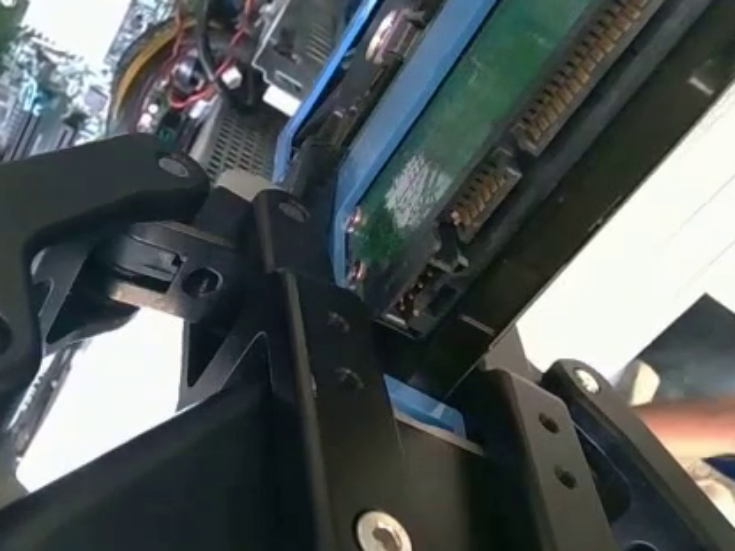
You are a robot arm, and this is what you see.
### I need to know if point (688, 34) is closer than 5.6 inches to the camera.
Yes

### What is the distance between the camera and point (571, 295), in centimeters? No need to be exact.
52 centimeters

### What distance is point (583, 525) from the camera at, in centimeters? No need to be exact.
9 centimeters

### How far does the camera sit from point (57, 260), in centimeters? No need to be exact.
9 centimeters

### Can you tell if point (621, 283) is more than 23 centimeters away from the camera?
Yes

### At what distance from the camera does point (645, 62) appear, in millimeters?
84 millimeters

